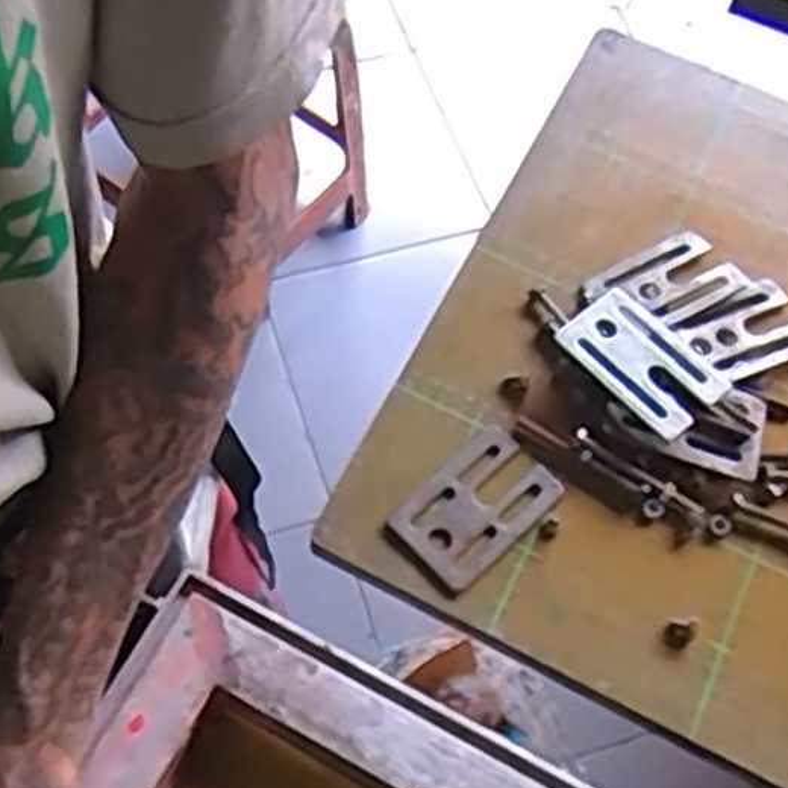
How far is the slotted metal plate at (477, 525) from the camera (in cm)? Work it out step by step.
Opposite edges: (425, 572), (537, 462)
Real size ≈ 7.9 cm
Size in the image = sqrt((537 - 425)^2 + (572 - 462)^2) = 157 px
Focal length ≈ 1090 px
Distance = focal length * real size / size in the image = 1090 * 7.9 / 157 = 54.8 cm
